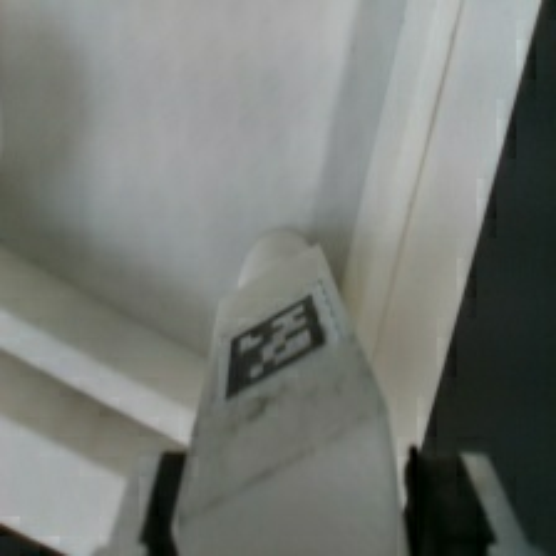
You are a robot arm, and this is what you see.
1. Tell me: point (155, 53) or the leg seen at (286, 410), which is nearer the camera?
the leg seen at (286, 410)
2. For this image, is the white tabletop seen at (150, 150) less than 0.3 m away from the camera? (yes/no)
yes
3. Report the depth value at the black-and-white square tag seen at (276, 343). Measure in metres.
0.085 m
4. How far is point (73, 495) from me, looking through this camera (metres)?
0.118 m
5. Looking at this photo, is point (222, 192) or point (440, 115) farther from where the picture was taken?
point (222, 192)
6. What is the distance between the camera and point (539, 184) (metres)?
0.146 m
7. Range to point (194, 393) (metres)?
0.132 m
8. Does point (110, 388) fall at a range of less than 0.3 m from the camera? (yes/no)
yes
